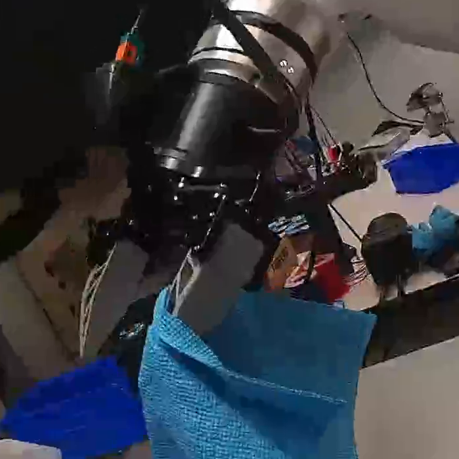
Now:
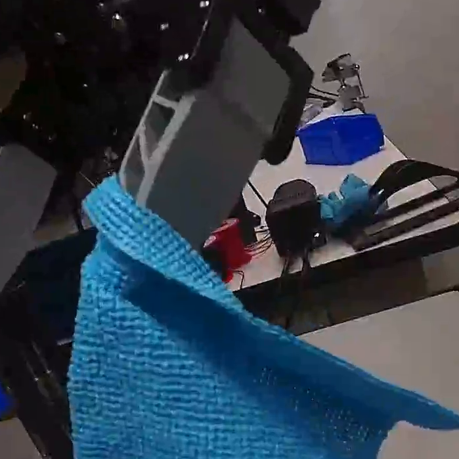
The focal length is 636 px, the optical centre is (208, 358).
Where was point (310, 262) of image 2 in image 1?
[404, 290]
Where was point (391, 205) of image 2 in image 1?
out of view
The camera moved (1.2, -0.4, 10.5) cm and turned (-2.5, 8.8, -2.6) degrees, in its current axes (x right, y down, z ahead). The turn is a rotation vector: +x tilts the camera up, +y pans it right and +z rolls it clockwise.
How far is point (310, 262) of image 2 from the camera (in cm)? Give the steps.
In image 1: (404, 290)
Lens distortion: small
With the camera's turn undone = (404, 290) rotated by (2.5, -8.8, 2.6) degrees = (305, 271)
Disparity in y = 271 − 262 = 9 px, too small to triangulate
Depth by eye ≈ 86.4 cm
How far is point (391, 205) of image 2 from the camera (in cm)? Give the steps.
In image 1: out of view, so can't triangulate
Depth by eye ≈ 91.6 cm
